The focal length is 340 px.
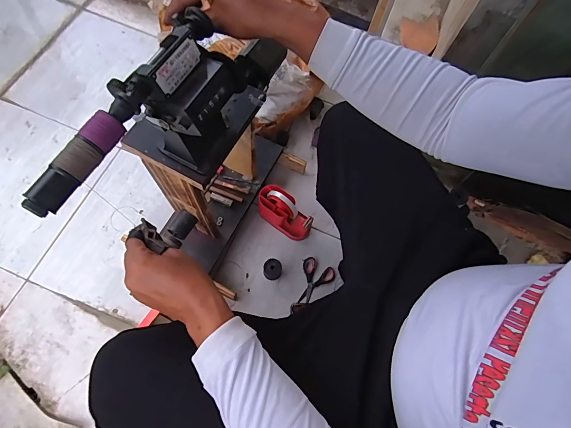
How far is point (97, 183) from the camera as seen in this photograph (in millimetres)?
921

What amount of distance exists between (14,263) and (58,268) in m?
0.104

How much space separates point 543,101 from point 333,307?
0.363 m

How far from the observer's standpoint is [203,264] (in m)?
0.784

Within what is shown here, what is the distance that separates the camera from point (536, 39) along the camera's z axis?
63.1 centimetres

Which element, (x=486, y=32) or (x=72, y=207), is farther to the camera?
(x=72, y=207)

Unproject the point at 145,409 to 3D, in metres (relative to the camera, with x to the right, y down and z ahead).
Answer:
(-0.179, 0.250, 0.440)

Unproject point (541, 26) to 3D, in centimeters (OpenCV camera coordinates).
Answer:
(45.4, -33.4, 61.2)

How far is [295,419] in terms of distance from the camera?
0.360m

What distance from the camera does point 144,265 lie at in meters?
0.421

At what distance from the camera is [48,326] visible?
2.560ft

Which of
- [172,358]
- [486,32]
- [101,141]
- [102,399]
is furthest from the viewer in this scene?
[486,32]

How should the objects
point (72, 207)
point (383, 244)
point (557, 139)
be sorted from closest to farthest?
1. point (557, 139)
2. point (383, 244)
3. point (72, 207)

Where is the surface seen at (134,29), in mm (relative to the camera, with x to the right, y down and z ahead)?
(-490, -602, 1121)

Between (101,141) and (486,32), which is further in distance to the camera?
(486,32)

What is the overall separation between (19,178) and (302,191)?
748mm

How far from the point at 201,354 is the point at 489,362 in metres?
0.299

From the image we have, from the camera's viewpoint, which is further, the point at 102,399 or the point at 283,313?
the point at 283,313

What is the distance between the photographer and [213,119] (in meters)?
0.503

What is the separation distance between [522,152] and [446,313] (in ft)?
0.644

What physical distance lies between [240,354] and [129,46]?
1.078 m

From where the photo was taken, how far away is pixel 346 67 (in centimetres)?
43.1

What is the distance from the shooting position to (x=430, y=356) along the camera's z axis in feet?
1.298
